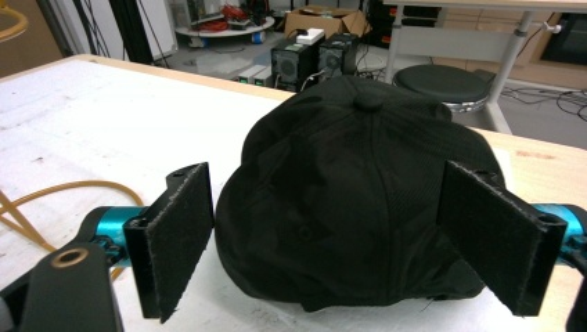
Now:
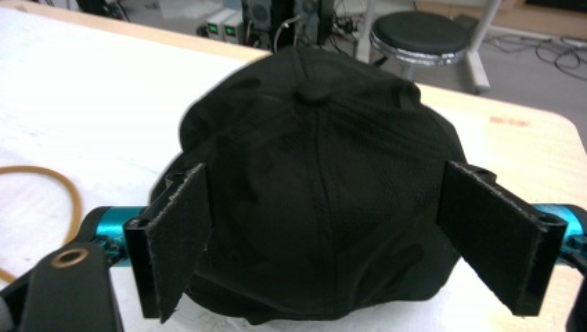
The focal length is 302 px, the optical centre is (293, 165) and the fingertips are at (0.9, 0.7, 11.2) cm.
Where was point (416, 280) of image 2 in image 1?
[459, 274]
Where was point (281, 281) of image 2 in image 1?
[342, 258]
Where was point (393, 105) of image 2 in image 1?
[432, 117]
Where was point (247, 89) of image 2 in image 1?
[310, 102]
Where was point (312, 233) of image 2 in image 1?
[371, 211]
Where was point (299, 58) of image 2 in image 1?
[350, 83]
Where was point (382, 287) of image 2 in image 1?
[429, 277]
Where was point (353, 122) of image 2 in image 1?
[401, 127]
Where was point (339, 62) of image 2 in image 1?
[384, 86]
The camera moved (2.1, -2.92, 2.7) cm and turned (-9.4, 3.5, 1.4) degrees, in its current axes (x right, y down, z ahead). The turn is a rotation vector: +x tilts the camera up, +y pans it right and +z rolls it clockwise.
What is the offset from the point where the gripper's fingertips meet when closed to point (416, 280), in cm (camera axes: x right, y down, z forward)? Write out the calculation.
Match in image 1: (459, 274)
Lens distortion: small
Corrected for the turn = (459, 274) rotated by (9.4, -3.5, -1.4) degrees = (431, 215)
Parallax in y = 215 - 280 = -65 px
Pixels from centre = 215 - 165 = 50 px
Depth = (focal length * move down - pixels from centre * move ahead) / parallax = (302 * (-2.92) - 50 * 2.7) / (-65) = (-881.84 - 135) / (-65) = -1016.84 / (-65) = 15.6 cm
Right of the camera = (x - centre x) * depth / focal length = (416 - 293) * 15.6 / 302 = 6.4 cm
Down from the camera = (y - centre y) * depth / focal length = (280 - 165) * 15.6 / 302 = 5.9 cm
From the fingertips = (right, down, depth) - fingertips = (6.4, 5.9, 15.6) - (0.9, 0.7, 11.2) = (5.5, 5.2, 4.4) cm
Between the fingers? no
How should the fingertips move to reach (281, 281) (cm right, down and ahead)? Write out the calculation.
Match in image 1: (342, 258)
Lens distortion: small
Corrected for the turn = (342, 258) rotated by (9.4, -3.5, -1.4) degrees = (323, 204)
Parallax in y = 204 - 281 = -77 px
Pixels from centre = 204 - 165 = 39 px
Depth = (focal length * move down - pixels from centre * move ahead) / parallax = (302 * (-2.92) - 39 * 2.7) / (-77) = (-881.84 - 105.3) / (-77) = -987.14 / (-77) = 12.8 cm
Right of the camera = (x - centre x) * depth / focal length = (281 - 293) * 12.8 / 302 = -0.5 cm
Down from the camera = (y - centre y) * depth / focal length = (281 - 165) * 12.8 / 302 = 4.9 cm
From the fingertips = (right, down, depth) - fingertips = (-0.5, 4.9, 12.8) - (0.9, 0.7, 11.2) = (-1.4, 4.2, 1.6) cm
Between the fingers? no
